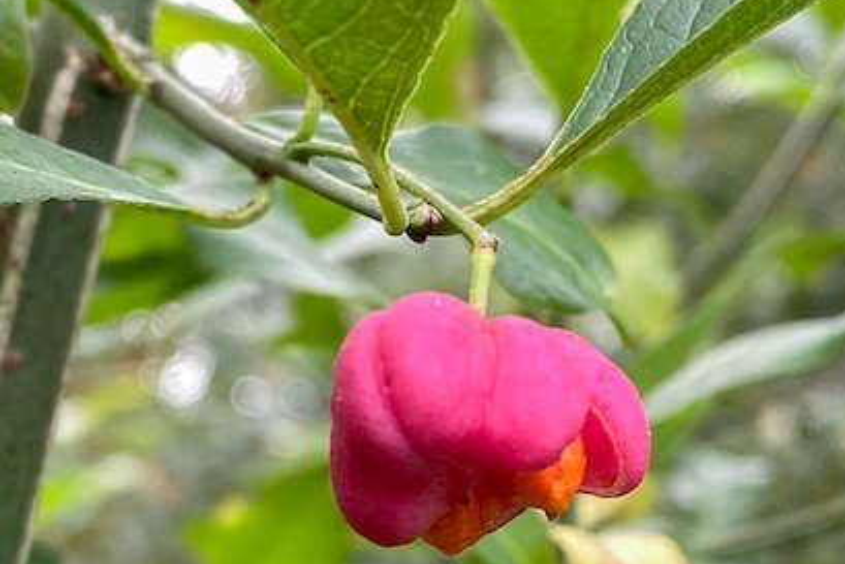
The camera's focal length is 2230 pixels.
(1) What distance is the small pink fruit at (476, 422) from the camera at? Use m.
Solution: 0.101
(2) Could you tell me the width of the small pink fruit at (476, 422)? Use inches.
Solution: 0.6
